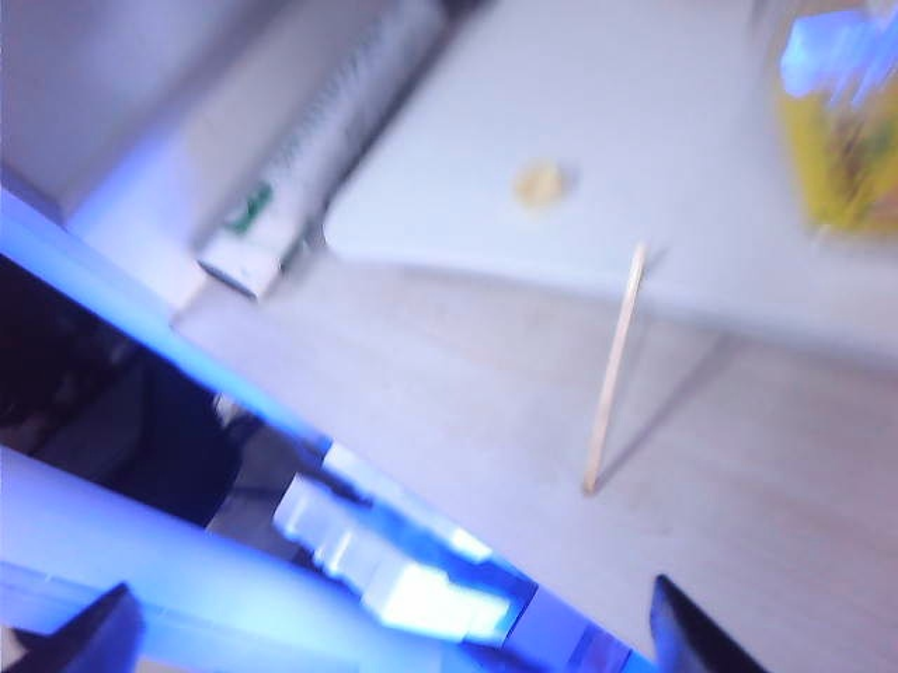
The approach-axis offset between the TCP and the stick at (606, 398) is 0.234 meters.
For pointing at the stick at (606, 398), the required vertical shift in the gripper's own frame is down.
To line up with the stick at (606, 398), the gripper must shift right.
